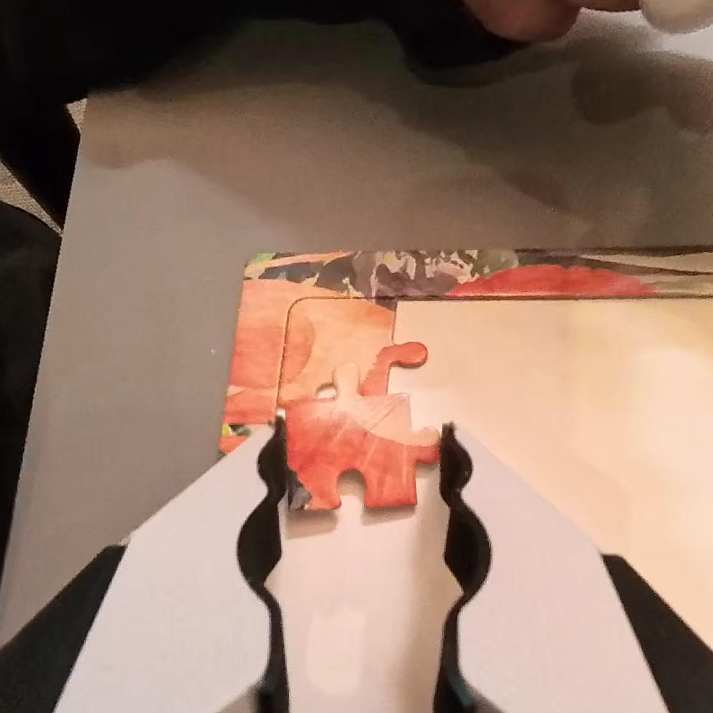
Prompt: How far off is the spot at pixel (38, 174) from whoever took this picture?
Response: 37.7 cm

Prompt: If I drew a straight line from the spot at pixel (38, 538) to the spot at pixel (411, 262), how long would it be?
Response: 14.0 cm

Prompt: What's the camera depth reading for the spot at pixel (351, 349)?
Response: 17.5 cm

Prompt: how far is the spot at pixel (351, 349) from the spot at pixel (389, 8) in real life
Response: 10.3 cm

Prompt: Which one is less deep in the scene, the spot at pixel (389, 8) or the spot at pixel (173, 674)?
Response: The spot at pixel (173, 674)

